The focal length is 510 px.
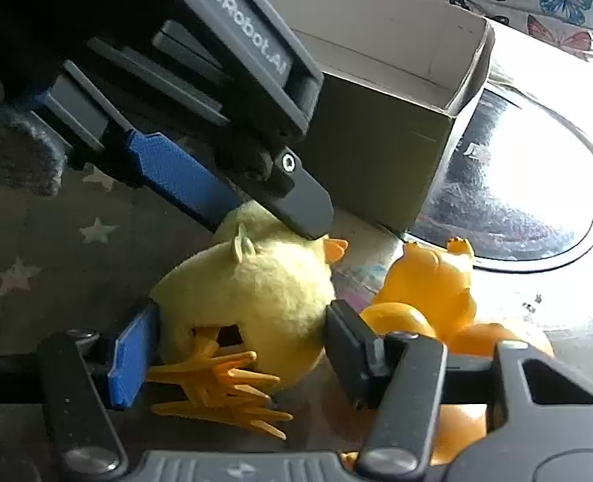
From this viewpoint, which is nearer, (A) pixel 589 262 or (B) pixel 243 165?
(B) pixel 243 165

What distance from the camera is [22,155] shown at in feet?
0.366

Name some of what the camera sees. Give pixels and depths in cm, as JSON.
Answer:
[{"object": "orange rubber duck", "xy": [435, 283], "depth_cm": 17.8}, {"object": "fuzzy yellow chick", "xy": [260, 283], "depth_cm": 13.1}]

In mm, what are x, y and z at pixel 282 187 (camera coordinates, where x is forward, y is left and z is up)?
(147, 4, 15)

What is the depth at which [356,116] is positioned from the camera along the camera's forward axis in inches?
8.46

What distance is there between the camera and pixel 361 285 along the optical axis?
0.221 m

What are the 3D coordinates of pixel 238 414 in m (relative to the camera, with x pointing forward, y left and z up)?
(0.137, 0.015, -0.049)

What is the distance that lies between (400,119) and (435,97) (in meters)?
0.169

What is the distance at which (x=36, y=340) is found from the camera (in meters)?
0.172

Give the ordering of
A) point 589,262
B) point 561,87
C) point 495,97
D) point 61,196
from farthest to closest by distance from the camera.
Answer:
point 561,87 > point 495,97 > point 589,262 > point 61,196

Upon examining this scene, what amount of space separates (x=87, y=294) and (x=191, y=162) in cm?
6.8

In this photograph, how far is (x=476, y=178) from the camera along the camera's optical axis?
0.301 metres

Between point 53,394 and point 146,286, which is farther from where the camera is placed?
point 146,286

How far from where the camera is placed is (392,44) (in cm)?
36.9

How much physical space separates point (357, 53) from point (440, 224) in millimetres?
186

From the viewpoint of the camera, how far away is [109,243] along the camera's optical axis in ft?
0.694

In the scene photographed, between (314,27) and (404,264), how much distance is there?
0.273 m

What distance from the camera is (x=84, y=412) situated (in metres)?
0.067
